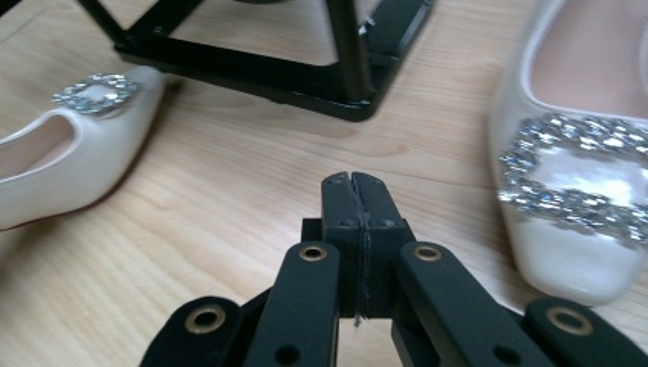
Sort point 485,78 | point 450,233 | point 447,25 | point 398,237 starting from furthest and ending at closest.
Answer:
point 447,25 > point 485,78 > point 450,233 > point 398,237

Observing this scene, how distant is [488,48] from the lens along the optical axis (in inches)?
8.43

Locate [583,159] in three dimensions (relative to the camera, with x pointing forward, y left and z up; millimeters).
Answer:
(123, -97, 9)

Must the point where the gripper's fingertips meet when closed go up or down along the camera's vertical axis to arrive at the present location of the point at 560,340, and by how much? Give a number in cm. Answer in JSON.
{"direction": "down", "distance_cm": 1.8}

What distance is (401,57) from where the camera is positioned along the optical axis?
218 millimetres

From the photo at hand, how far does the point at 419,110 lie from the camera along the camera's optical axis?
0.20 meters

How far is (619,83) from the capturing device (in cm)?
17.9

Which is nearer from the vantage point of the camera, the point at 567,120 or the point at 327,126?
the point at 567,120

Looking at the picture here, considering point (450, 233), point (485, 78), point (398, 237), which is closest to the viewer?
point (398, 237)

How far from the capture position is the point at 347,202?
0.09 metres

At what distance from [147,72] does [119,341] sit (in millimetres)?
180

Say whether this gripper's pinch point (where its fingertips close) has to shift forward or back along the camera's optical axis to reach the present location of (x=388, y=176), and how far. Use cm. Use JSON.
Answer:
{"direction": "forward", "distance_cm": 7.3}

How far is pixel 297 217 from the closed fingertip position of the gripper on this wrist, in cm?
7.9

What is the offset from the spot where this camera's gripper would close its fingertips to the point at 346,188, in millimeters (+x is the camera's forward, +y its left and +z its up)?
(-15, 2, 5)

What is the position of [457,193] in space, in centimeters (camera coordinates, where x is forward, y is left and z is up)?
(17.1, -6.9, -0.5)

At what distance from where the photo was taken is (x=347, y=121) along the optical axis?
21.2cm

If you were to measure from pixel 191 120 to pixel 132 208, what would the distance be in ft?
0.25

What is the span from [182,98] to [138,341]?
17.8 centimetres

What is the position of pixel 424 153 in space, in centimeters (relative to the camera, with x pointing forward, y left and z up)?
(18.7, -5.7, 1.7)

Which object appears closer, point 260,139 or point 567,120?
point 567,120

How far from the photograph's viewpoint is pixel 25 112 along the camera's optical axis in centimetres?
31.5

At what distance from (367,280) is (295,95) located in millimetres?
166

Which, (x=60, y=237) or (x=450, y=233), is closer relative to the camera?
(x=450, y=233)

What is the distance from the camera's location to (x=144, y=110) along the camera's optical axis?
234 millimetres

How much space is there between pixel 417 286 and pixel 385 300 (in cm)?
2.0

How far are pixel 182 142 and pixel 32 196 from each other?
91mm

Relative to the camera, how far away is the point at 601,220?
11.6cm
